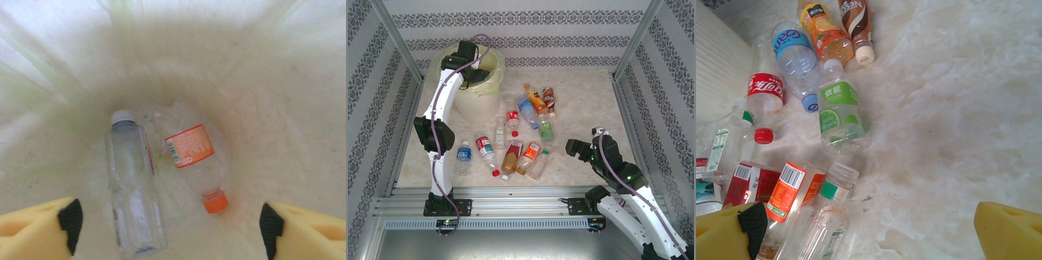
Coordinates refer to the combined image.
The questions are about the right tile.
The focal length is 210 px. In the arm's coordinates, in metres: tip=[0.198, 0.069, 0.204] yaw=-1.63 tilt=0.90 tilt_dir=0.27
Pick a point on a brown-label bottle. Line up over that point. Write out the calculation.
Brown-label bottle: pixel (855, 21)
Going straight down, the gripper lands at: (929, 215)
Error right in the picture ≈ -0.081 m
Error up in the picture ≈ 0.309 m
Picture right, in the arm's axes = (cos(yaw), sin(yaw)) = (cos(-1.63), sin(-1.63)) = (-0.059, -0.998)
Picture up, in the arm's axes = (-sin(yaw), cos(yaw)) = (0.998, -0.059)
Move = error right × picture right + error up × picture up = -0.081 × (-0.059, -0.998) + 0.309 × (0.998, -0.059) = (0.313, 0.063) m
New position = tip + move = (0.198, 0.069) + (0.313, 0.063) = (0.511, 0.132) m
Length of the move = √(0.313² + 0.063²) = 0.319 m
Lined up to begin with (within 0.02 m)? 0.319 ≥ 0.02, so no
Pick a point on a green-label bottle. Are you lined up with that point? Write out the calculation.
Green-label bottle: pixel (839, 111)
Going straight down, the gripper lands at: (929, 215)
Error right in the picture ≈ -0.100 m
Error up in the picture ≈ 0.136 m
Picture right, in the arm's axes = (cos(yaw), sin(yaw)) = (cos(-1.63), sin(-1.63)) = (-0.059, -0.998)
Picture up, in the arm's axes = (-sin(yaw), cos(yaw)) = (0.998, -0.059)
Move = error right × picture right + error up × picture up = -0.100 × (-0.059, -0.998) + 0.136 × (0.998, -0.059) = (0.142, 0.092) m
New position = tip + move = (0.198, 0.069) + (0.142, 0.092) = (0.340, 0.161) m
Length of the move = √(0.142² + 0.092²) = 0.169 m
Lined up (within 0.02 m)? 0.169 ≥ 0.02, so no
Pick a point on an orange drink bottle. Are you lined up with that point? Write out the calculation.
Orange drink bottle: pixel (826, 30)
Going straight down, the gripper lands at: (929, 215)
Error right in the picture ≈ -0.130 m
Error up in the picture ≈ 0.294 m
Picture right, in the arm's axes = (cos(yaw), sin(yaw)) = (cos(-1.63), sin(-1.63)) = (-0.059, -0.998)
Picture up, in the arm's axes = (-sin(yaw), cos(yaw)) = (0.998, -0.059)
Move = error right × picture right + error up × picture up = -0.130 × (-0.059, -0.998) + 0.294 × (0.998, -0.059) = (0.301, 0.112) m
New position = tip + move = (0.198, 0.069) + (0.301, 0.112) = (0.499, 0.181) m
Length of the move = √(0.301² + 0.112²) = 0.321 m
Lined up (within 0.02 m)? 0.321 ≥ 0.02, so no
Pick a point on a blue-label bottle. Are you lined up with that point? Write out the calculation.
Blue-label bottle: pixel (793, 54)
Going straight down, the gripper lands at: (929, 215)
Error right in the picture ≈ -0.192 m
Error up in the picture ≈ 0.262 m
Picture right, in the arm's axes = (cos(yaw), sin(yaw)) = (cos(-1.63), sin(-1.63)) = (-0.059, -0.998)
Picture up, in the arm's axes = (-sin(yaw), cos(yaw)) = (0.998, -0.059)
Move = error right × picture right + error up × picture up = -0.192 × (-0.059, -0.998) + 0.262 × (0.998, -0.059) = (0.273, 0.176) m
New position = tip + move = (0.198, 0.069) + (0.273, 0.176) = (0.471, 0.245) m
Length of the move = √(0.273² + 0.176²) = 0.325 m
Lined up (within 0.02 m)? 0.325 ≥ 0.02, so no
